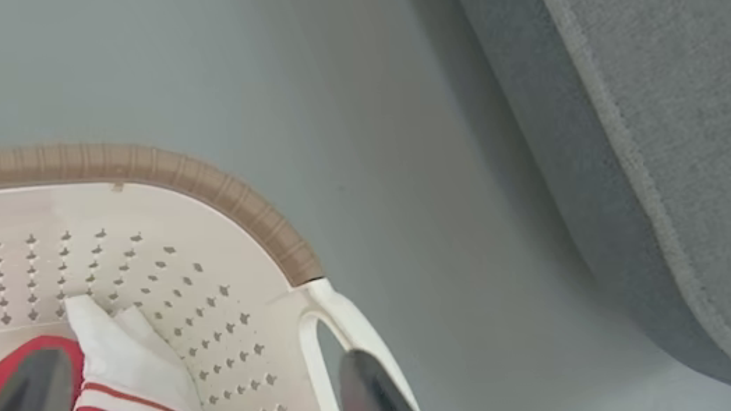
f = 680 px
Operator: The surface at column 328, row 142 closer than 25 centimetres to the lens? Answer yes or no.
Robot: No
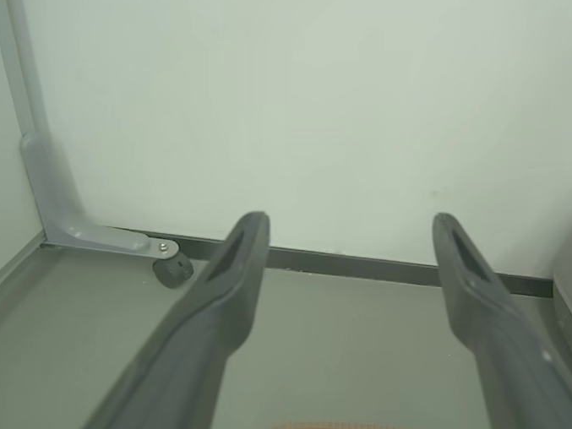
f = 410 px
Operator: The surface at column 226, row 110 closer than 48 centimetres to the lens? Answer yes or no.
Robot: No
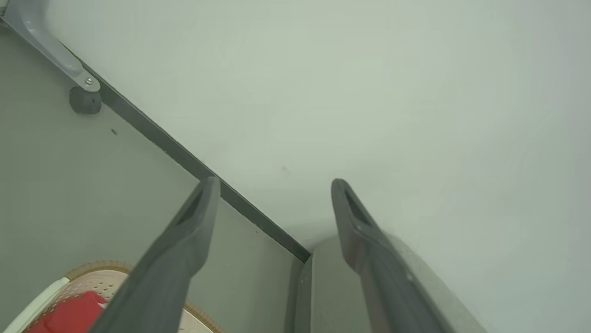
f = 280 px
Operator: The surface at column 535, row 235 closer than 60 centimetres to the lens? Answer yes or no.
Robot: No
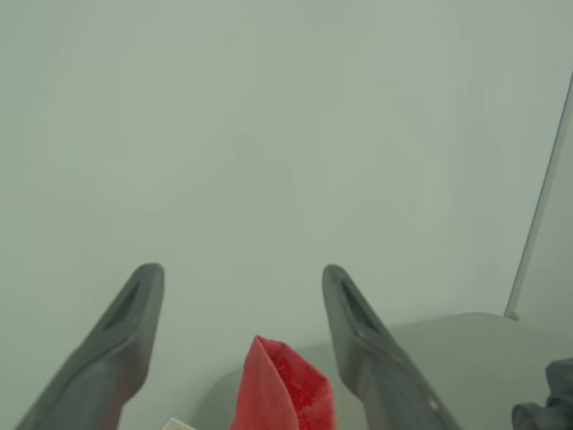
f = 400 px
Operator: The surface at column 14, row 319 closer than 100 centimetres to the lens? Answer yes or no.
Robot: Yes
